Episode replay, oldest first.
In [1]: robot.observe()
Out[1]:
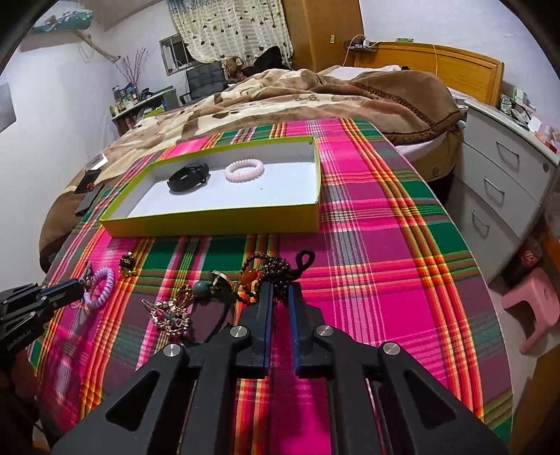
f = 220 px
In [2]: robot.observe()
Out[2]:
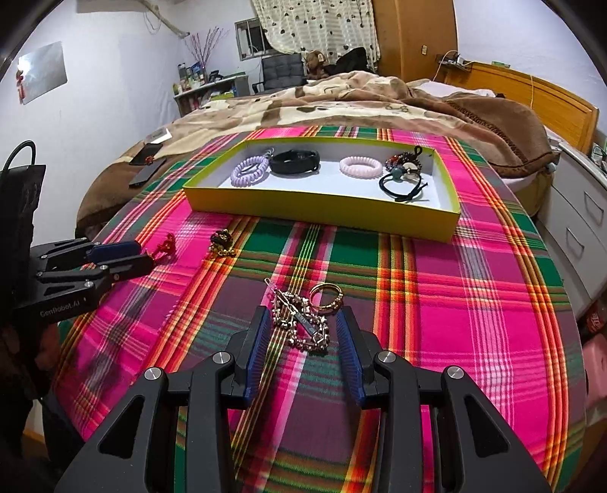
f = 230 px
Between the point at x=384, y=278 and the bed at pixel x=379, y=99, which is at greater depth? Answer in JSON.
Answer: {"estimate": "bed at pixel x=379, y=99"}
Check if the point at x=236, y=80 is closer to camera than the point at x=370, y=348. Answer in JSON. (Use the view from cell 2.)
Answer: {"estimate": false}
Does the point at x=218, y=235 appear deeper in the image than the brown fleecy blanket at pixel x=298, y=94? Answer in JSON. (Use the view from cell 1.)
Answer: {"estimate": false}
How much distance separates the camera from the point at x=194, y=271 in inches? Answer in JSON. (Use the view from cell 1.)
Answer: {"estimate_in": 7.1}
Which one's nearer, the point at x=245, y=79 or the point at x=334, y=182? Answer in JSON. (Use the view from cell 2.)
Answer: {"estimate": "point at x=334, y=182"}
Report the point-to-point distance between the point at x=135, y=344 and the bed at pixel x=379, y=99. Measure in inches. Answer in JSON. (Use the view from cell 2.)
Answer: {"estimate_in": 48.4}
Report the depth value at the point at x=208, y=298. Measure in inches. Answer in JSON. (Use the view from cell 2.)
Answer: {"estimate_in": 6.5}
